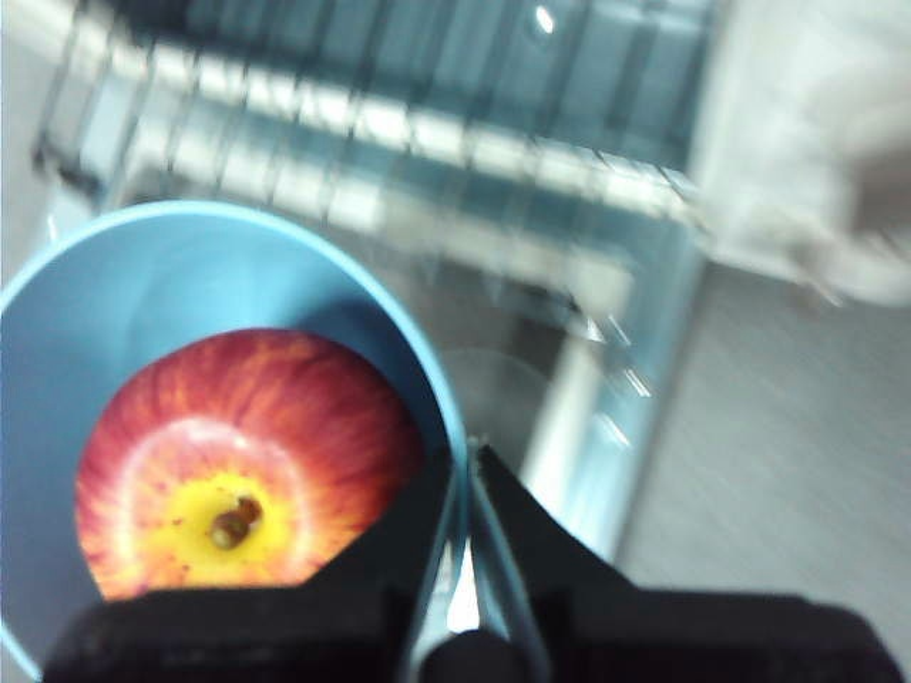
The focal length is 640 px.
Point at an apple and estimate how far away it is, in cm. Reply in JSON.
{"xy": [245, 456], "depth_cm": 12.6}
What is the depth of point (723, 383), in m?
0.260
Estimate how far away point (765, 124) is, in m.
0.138
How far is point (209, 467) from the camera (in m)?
0.127
